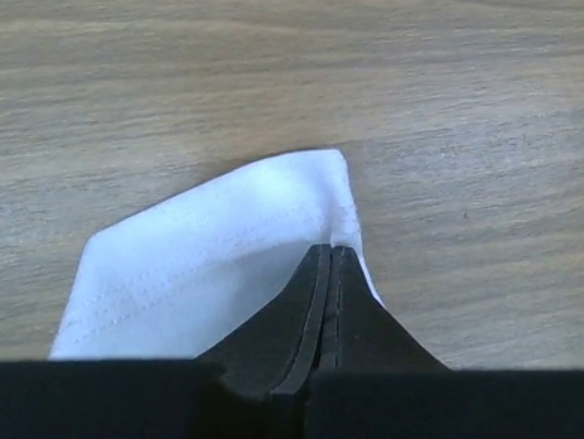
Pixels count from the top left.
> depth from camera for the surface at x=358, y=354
The surface at x=358, y=354 sits about 82 mm away.
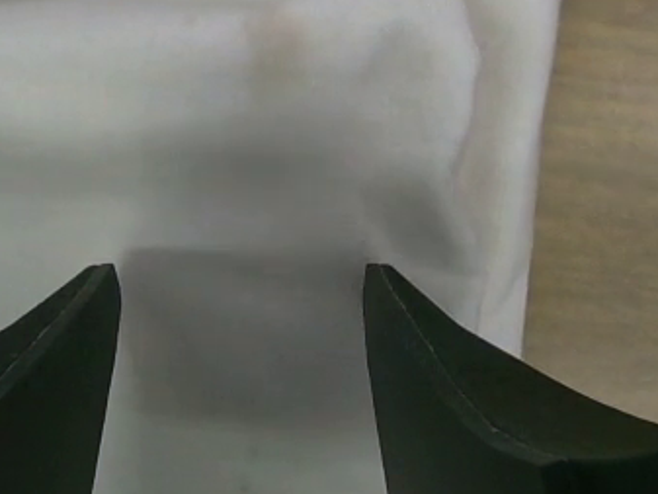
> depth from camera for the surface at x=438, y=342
The surface at x=438, y=342 sits about 105 mm away.
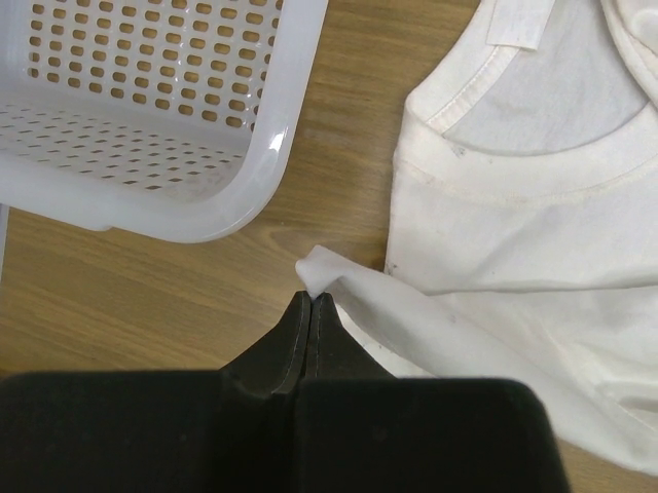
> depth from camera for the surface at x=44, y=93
The surface at x=44, y=93 sits about 252 mm away.
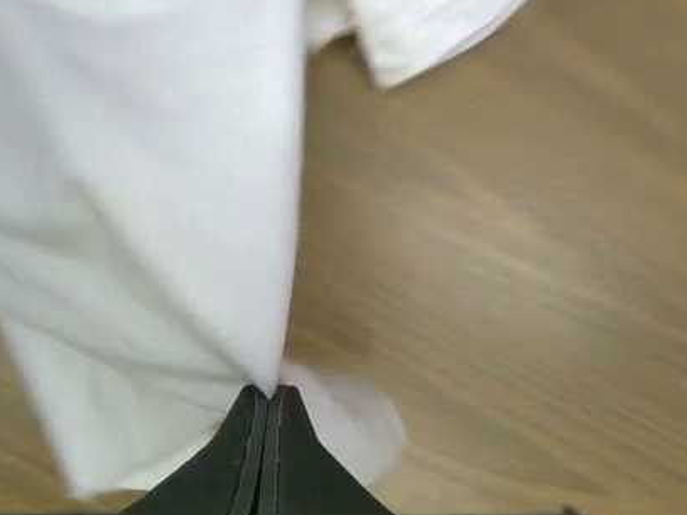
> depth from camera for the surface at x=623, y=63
The surface at x=623, y=63 sits about 228 mm away.
